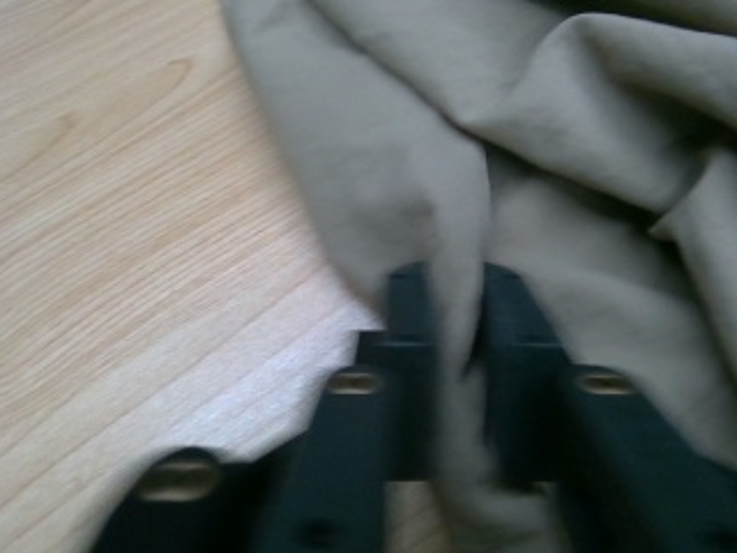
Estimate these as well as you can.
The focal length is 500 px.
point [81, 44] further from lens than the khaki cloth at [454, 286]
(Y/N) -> Y.
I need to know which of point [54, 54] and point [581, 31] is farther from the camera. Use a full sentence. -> Between point [54, 54] and point [581, 31], the greater distance from the camera belongs to point [54, 54].
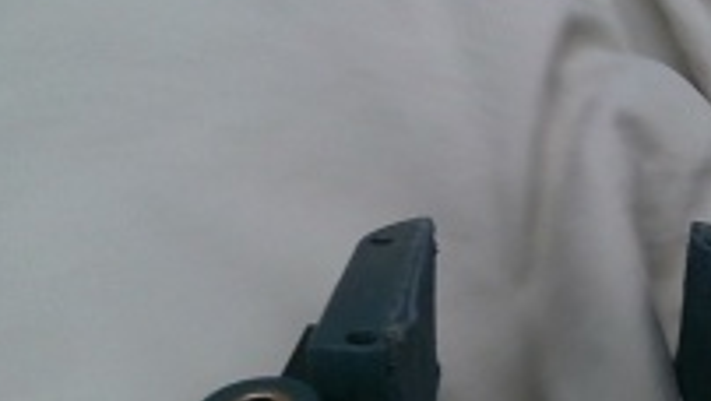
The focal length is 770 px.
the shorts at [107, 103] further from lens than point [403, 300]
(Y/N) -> Y.
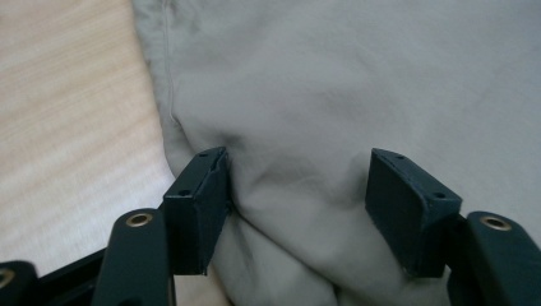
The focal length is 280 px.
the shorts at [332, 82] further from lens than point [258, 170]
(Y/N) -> Y.
